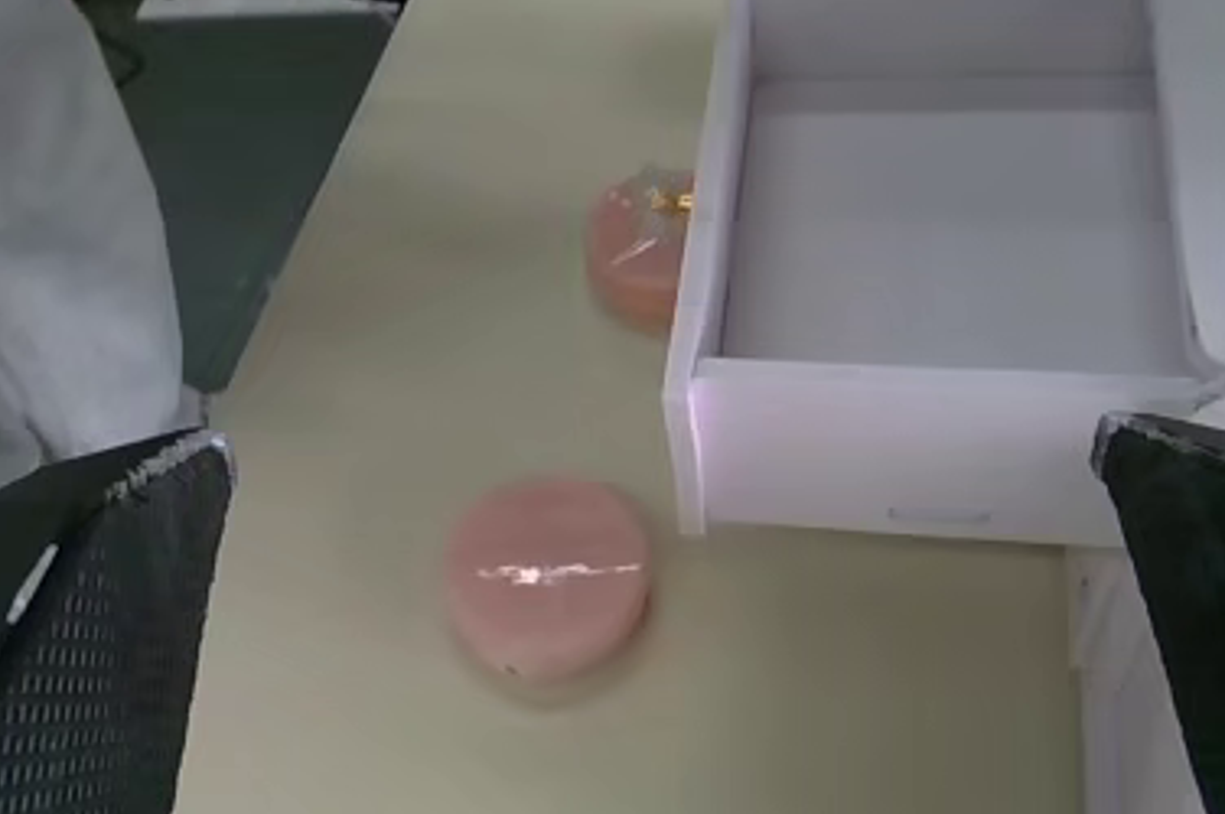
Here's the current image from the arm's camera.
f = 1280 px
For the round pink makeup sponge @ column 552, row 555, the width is 0.052 m.
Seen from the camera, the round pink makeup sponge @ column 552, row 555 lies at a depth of 0.335 m.
